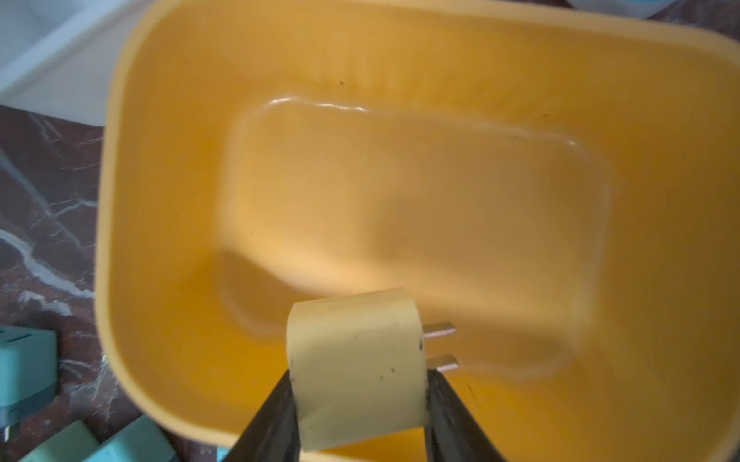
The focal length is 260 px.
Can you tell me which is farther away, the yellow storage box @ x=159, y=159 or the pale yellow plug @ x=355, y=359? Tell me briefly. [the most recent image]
The yellow storage box is farther.
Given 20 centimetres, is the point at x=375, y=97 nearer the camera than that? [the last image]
Yes.
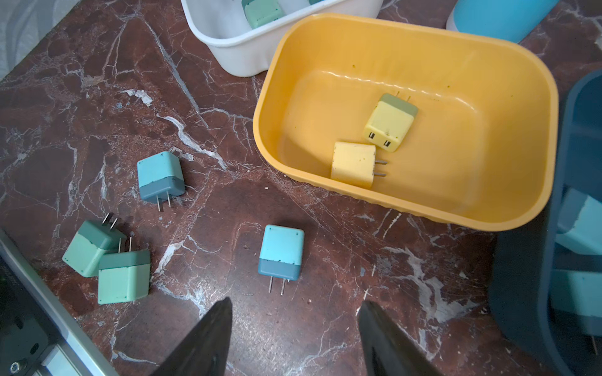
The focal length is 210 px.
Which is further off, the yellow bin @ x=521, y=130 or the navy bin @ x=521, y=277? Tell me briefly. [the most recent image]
The farther one is the yellow bin.
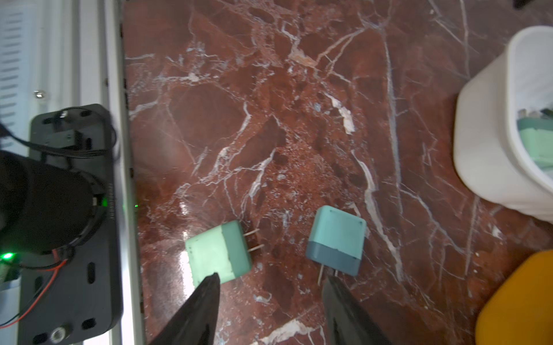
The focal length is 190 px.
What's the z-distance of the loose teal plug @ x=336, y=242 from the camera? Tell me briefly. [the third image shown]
Roughly 16.1 centimetres from the viewpoint.
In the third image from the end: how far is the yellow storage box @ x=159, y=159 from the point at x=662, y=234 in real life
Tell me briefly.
roughly 23.0 centimetres
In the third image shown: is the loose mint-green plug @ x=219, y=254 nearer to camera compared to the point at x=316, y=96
Yes.
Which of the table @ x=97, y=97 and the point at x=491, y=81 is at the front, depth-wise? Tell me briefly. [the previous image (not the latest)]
the point at x=491, y=81
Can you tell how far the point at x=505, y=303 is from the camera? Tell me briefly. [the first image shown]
Roughly 15.4 centimetres from the viewpoint.
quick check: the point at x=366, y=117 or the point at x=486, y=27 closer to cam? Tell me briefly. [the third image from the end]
That's the point at x=486, y=27.
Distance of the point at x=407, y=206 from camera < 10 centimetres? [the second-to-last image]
No.
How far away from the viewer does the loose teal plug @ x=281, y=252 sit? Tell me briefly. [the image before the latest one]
Estimated at 20.6 centimetres.
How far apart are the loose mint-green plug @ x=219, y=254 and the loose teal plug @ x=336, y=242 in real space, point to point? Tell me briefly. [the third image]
9.6 centimetres
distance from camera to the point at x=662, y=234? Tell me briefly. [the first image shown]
Approximately 12.1 centimetres.
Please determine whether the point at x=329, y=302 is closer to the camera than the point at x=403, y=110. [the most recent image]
Yes.
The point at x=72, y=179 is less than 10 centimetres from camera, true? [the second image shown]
No.
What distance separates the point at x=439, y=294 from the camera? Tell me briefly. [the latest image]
It's roughly 18.0 centimetres from the lens.
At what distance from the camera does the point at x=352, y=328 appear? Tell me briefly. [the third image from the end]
Depth: 8.2 centimetres.
